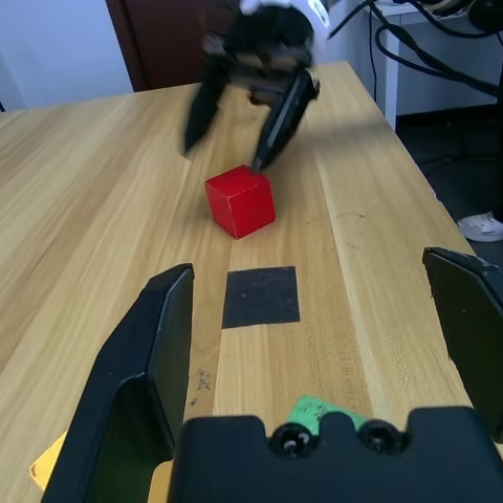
Do you know how wide the red block at <239, 194> is? Tell me briefly.
In reality, the red block at <239, 194> is 2.0 inches wide.

Now determine: the green block at <311, 409> or the red block at <239, 194>, which is farther from the camera? Answer in a sentence.
Of the green block at <311, 409> and the red block at <239, 194>, the more remote from the camera is the red block.

